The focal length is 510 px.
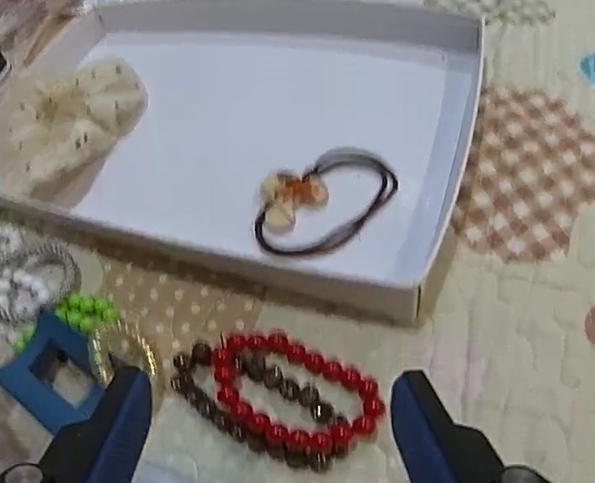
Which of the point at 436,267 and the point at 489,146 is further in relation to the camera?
the point at 489,146

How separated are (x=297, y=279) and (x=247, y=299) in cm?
3.7

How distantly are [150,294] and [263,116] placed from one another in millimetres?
133

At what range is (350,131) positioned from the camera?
0.973ft

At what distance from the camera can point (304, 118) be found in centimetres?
30.8

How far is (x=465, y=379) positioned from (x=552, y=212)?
104 millimetres

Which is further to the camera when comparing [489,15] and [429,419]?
[489,15]

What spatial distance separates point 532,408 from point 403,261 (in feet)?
0.30

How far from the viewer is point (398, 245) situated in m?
0.25

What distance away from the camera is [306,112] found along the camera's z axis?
0.31 m

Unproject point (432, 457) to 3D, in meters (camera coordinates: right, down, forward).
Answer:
(0.025, 0.039, 0.084)

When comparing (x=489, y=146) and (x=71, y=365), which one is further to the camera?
(x=489, y=146)

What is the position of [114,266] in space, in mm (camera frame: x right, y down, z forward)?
(-103, 14, 275)

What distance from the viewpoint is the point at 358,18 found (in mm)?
335

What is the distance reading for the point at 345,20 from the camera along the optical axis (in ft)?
1.11

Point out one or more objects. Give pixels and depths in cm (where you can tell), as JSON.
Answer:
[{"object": "worktop", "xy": [580, 193], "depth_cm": 24.7}, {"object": "brown bead bracelet", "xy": [231, 419]}, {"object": "red bead bracelet", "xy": [297, 386]}]

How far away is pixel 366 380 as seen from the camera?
208 millimetres

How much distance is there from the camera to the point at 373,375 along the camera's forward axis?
215mm
